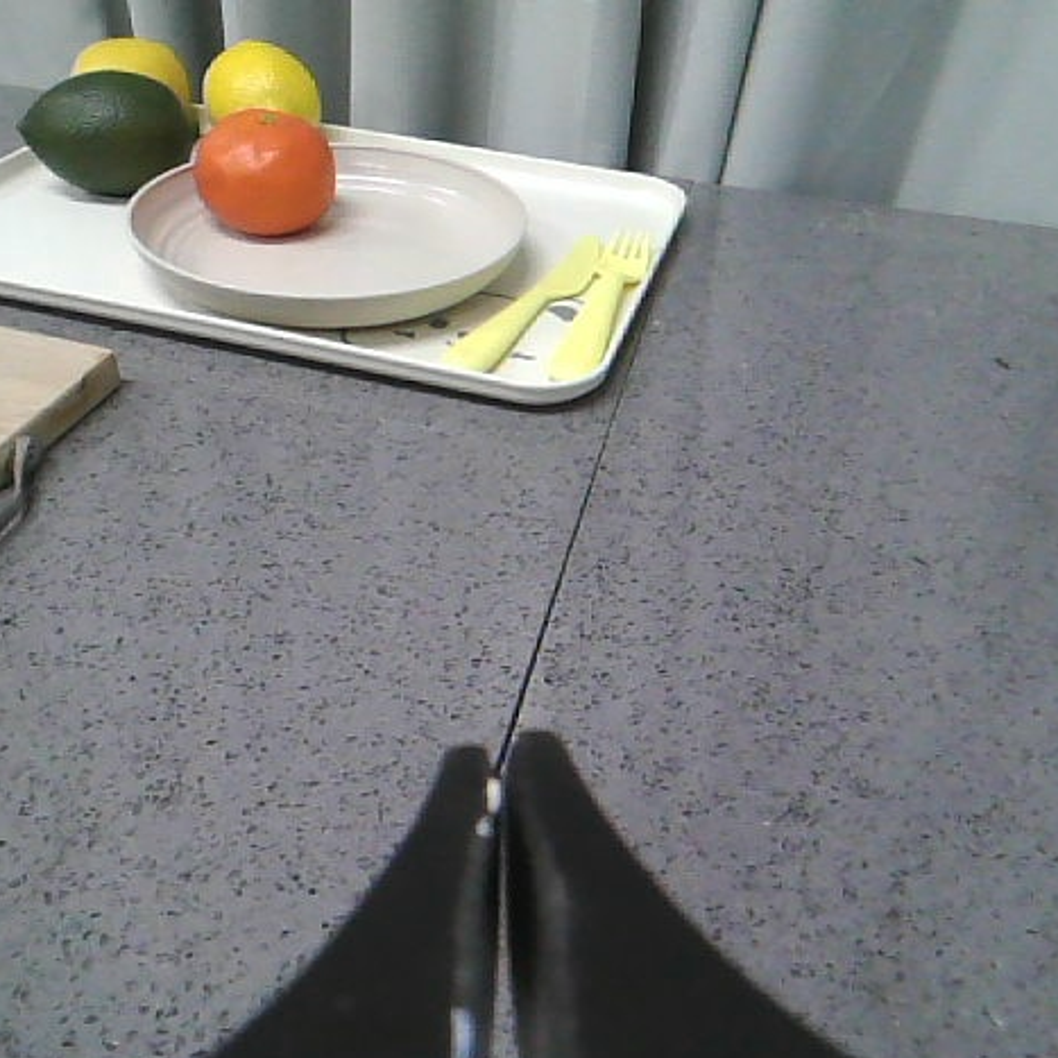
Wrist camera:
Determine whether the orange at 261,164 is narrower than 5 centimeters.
nope
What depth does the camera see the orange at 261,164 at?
55.6 centimeters
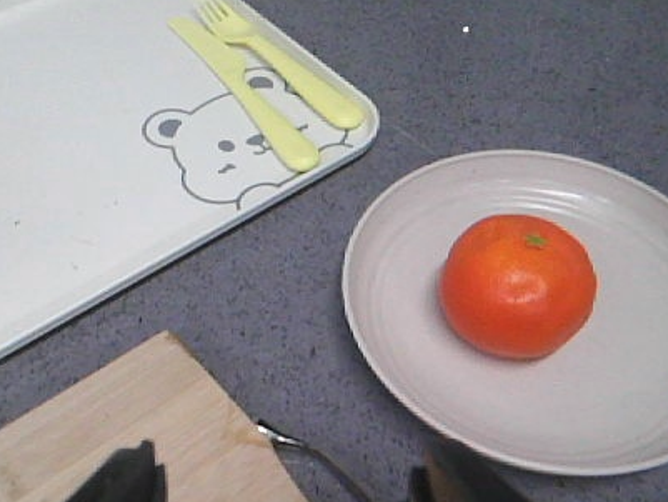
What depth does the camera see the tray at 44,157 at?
48.4 centimeters
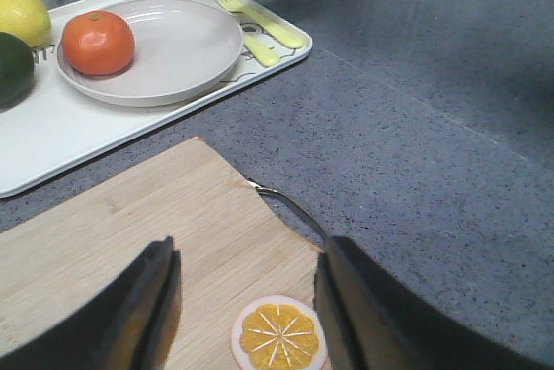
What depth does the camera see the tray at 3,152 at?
43.5 centimeters
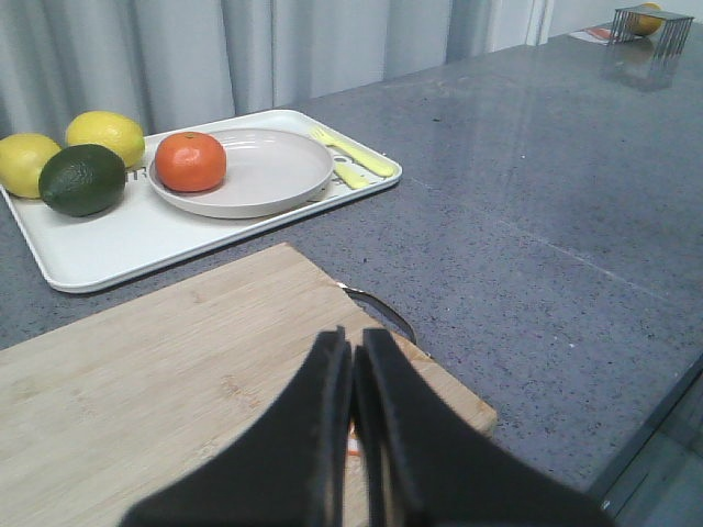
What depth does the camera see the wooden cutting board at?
33.1 centimeters
